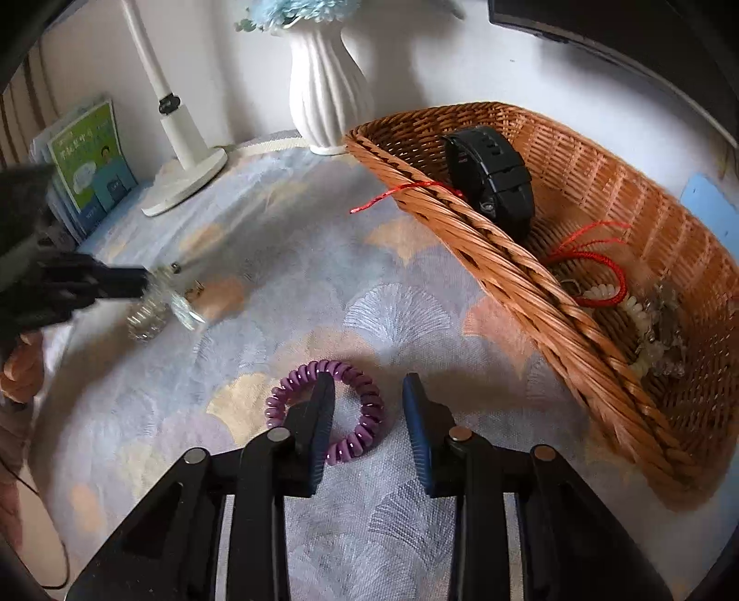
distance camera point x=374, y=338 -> 14.8 cm
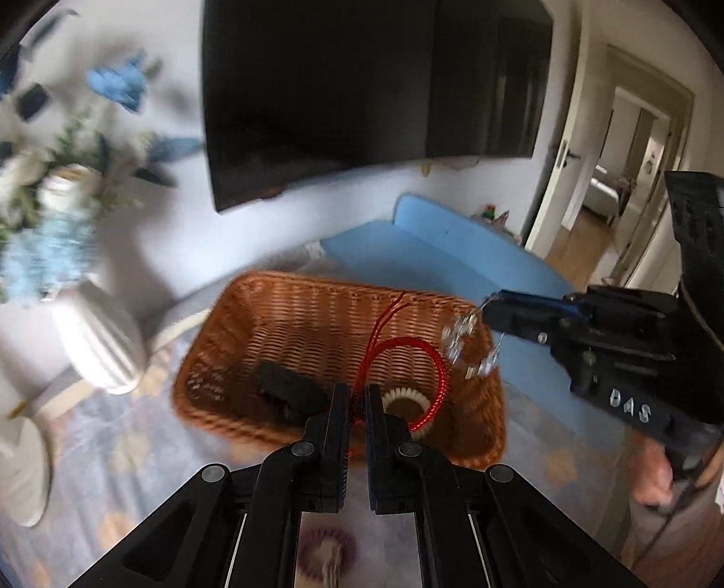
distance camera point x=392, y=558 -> 16.8 cm
